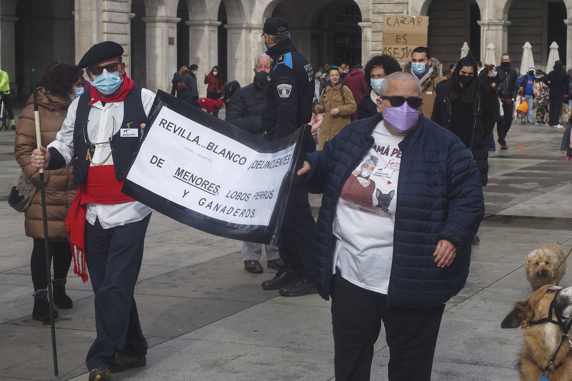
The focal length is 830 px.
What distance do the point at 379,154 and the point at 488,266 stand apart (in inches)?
153

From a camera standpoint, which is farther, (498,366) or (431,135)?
(498,366)

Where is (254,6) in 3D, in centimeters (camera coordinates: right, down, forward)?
(-137, -803, 3622)

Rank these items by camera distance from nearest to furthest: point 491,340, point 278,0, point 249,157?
point 249,157
point 491,340
point 278,0

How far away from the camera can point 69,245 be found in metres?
5.91

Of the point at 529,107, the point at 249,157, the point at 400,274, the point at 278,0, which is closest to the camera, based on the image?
the point at 400,274

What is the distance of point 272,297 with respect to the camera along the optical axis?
6.34 meters

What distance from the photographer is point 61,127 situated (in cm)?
488

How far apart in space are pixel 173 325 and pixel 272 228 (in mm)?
1707

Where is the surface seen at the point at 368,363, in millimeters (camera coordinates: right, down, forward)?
(370, 781, 3734)

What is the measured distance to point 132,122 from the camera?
4.65 m

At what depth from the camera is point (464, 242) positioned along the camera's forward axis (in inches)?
136

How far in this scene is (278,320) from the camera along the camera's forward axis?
570cm

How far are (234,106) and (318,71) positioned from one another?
29.0 metres

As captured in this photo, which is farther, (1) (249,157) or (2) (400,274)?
(1) (249,157)

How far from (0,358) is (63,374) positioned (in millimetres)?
526

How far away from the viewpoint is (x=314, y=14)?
44.0m

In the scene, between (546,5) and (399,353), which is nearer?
(399,353)

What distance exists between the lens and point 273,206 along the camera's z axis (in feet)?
13.7

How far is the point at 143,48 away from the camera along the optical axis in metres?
41.7

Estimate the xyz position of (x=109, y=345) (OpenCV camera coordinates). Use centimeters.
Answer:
(-96, 84, 448)

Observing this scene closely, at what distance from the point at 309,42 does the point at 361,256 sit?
136 feet

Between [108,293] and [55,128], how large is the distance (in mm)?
1701
